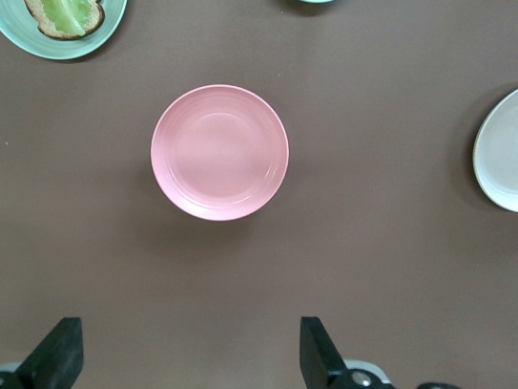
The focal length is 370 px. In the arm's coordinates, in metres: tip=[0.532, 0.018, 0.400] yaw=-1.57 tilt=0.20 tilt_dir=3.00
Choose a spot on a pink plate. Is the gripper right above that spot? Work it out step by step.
Pink plate: at (219, 147)
Spot straight below the gripper: (216, 150)
Offset right in the picture ~ 0.006 m
Offset up in the picture ~ 0.004 m
Picture right, in the arm's axes = (cos(yaw), sin(yaw)) = (cos(-1.57), sin(-1.57)) = (0.001, -1.000)
Picture up, in the arm's axes = (-sin(yaw), cos(yaw)) = (1.000, 0.001)
Move = offset right * picture right + offset up * picture up = 0.006 * (0.001, -1.000) + 0.004 * (1.000, 0.001) = (0.004, -0.006) m
Goal = tip + move = (0.532, 0.018) + (0.004, -0.006) = (0.536, 0.012) m
Length of the move = sqrt(0.004**2 + (-0.006)**2) = 0.007 m
Lined up (within 0.02 m)? 0.007 < 0.02, so yes
